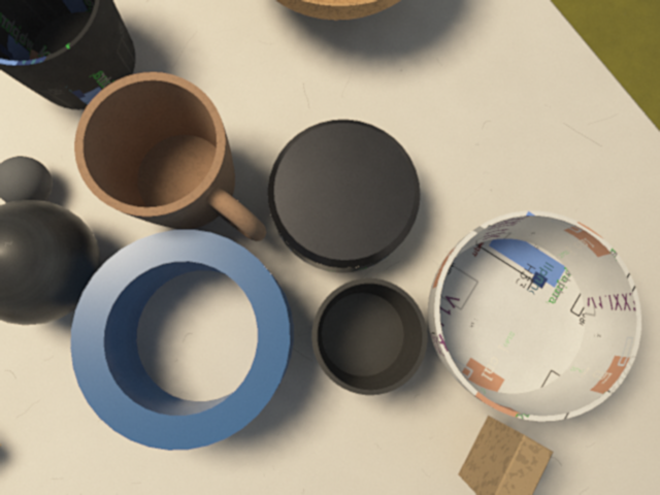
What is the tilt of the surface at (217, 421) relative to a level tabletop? ~0°
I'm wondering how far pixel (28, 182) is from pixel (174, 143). ~8.3 cm
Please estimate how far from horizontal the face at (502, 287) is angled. ~0°
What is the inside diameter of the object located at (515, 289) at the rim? ~10.2 cm
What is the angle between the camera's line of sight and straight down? ~8°
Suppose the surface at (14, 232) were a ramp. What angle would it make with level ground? ~23°
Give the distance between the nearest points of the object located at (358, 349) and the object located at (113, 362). ~1.1 cm
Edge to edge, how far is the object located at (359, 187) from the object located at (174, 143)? ~0.6 cm
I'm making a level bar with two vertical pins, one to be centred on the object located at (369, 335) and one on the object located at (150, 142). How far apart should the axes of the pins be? ~14.2 cm
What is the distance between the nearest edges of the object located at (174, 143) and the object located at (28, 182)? ~4.2 cm
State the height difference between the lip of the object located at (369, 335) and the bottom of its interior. ~4.1 cm
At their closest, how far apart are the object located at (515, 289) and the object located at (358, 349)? ~0.4 cm
